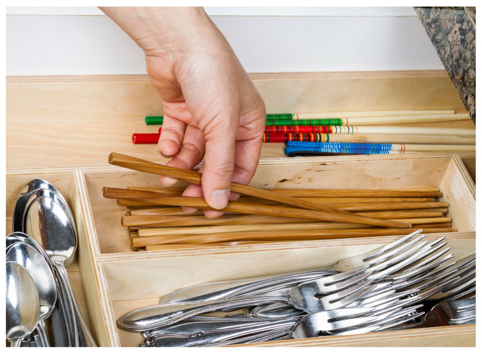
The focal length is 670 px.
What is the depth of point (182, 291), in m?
0.411
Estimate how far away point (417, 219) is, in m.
0.460
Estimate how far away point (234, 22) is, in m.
0.536
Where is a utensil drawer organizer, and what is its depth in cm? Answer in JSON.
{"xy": [180, 269], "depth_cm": 40.6}
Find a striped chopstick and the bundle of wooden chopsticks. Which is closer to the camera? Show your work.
Striped chopstick: at (335, 115), depth ≈ 53.1 cm
Bundle of wooden chopsticks: at (269, 212), depth ≈ 42.6 cm
Comparison: 42.6 < 53.1
Closer to the camera: bundle of wooden chopsticks
